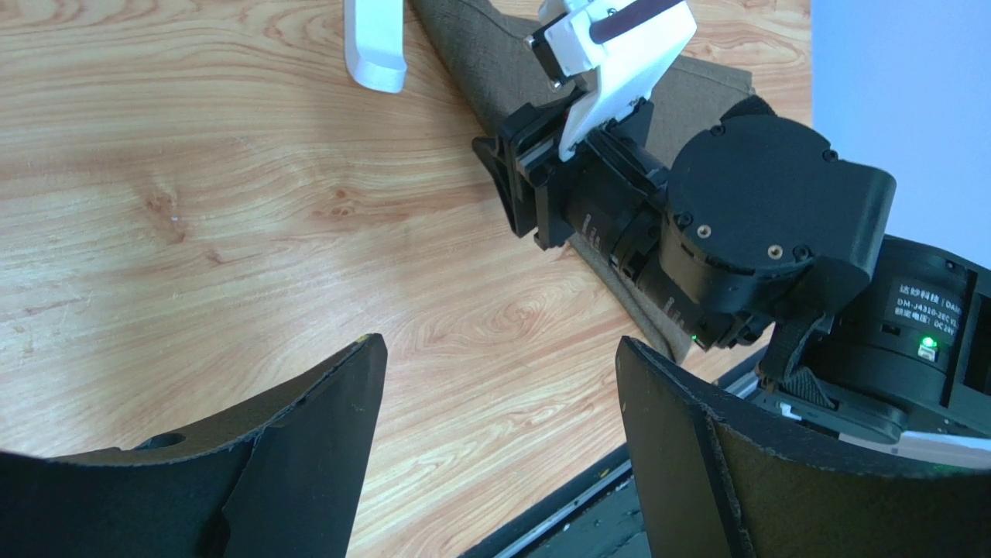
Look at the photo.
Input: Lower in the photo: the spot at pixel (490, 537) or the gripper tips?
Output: the spot at pixel (490, 537)
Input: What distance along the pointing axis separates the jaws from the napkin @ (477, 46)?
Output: 10.6 inches
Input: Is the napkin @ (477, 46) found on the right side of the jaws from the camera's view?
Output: no
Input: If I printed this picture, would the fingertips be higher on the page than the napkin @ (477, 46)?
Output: no
